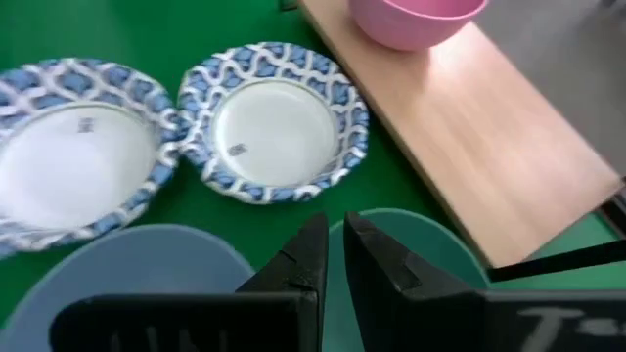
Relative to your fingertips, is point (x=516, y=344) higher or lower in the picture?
In the picture, point (x=516, y=344) appears lower than the fingertips.
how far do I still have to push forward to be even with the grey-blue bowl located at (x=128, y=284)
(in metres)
Roughly 0.093 metres ahead of the tips.
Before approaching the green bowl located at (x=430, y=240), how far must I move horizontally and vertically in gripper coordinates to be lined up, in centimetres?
It's 8.3 centimetres right and 7.9 centimetres down.
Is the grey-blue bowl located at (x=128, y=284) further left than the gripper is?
yes
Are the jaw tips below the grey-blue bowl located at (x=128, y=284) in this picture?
No.
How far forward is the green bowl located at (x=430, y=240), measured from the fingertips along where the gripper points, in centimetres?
11.9 centimetres.
